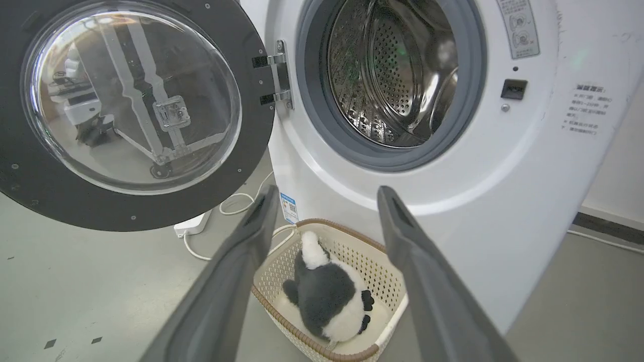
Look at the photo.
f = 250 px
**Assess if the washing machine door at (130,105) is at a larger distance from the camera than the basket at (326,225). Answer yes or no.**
No.

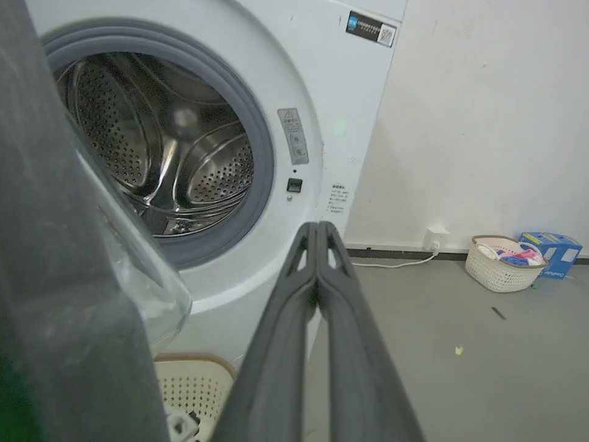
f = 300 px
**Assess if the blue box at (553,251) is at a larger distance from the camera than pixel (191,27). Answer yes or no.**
Yes.

